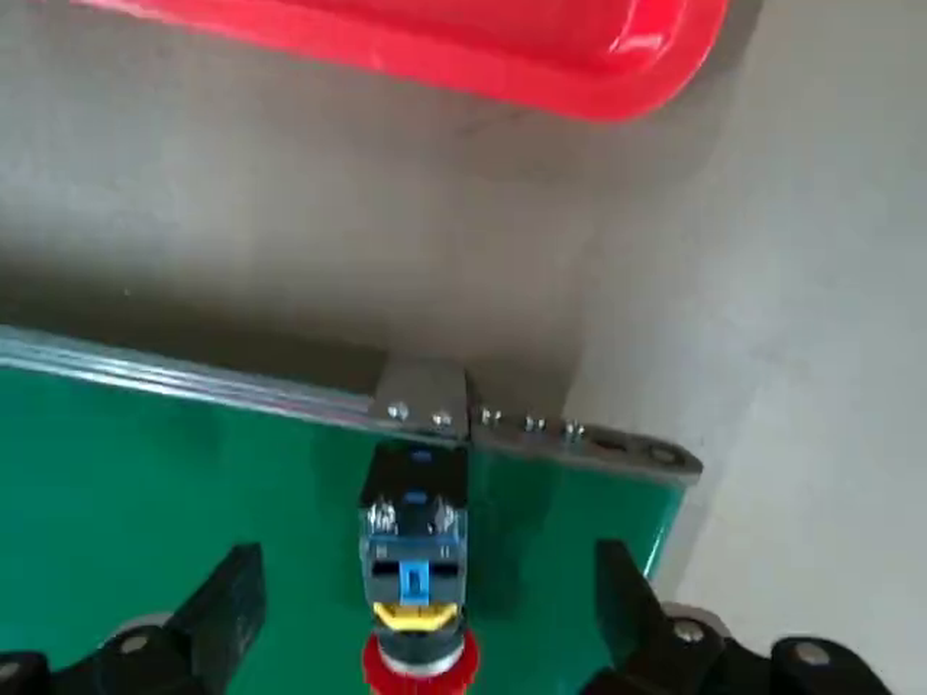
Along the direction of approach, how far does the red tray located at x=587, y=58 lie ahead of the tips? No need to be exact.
It's 3 in.
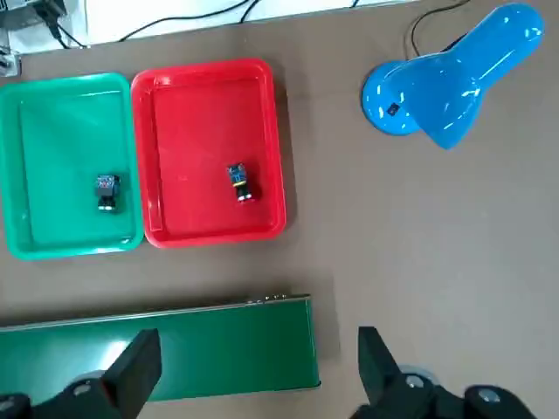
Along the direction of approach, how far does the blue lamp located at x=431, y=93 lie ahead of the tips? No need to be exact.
It's 8 in.
